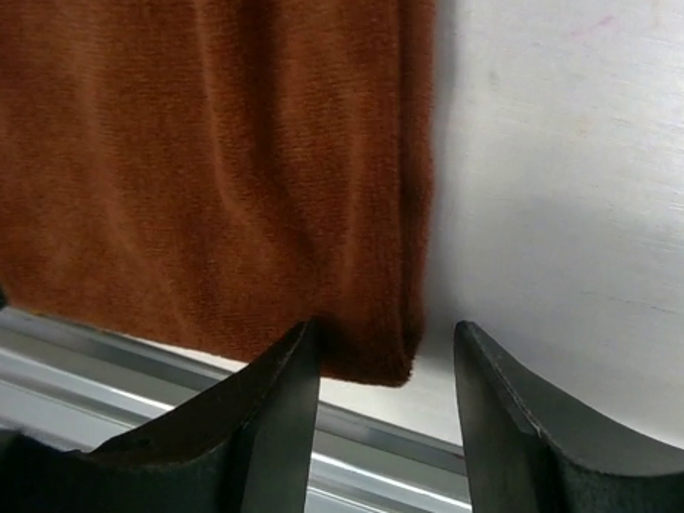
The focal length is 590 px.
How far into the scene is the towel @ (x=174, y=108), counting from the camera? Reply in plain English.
Its depth is about 13.7 centimetres.
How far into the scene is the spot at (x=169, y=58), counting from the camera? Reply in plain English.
Its depth is about 13.0 centimetres.
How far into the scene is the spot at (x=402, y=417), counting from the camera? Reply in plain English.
Its depth is about 17.3 centimetres.
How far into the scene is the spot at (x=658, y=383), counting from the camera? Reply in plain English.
Its depth is about 13.6 centimetres.
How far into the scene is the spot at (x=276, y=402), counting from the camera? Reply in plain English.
Its depth is about 9.5 centimetres.
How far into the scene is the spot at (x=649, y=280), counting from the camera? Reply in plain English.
Its depth is about 12.4 centimetres.
